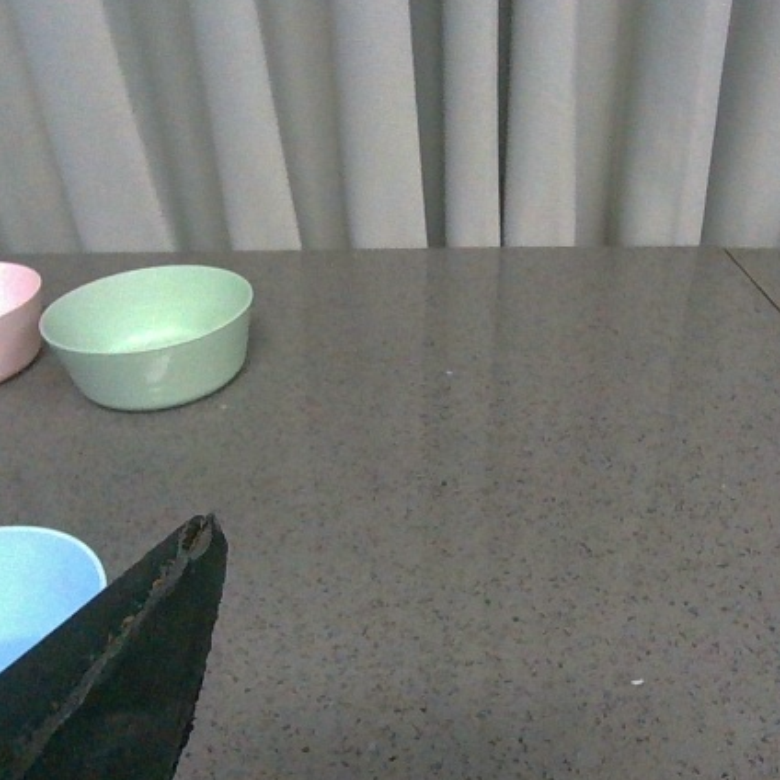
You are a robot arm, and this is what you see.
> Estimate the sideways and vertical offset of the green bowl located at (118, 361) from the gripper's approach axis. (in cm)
left by 17.8 and down by 12.0
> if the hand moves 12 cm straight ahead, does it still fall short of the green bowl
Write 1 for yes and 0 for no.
1
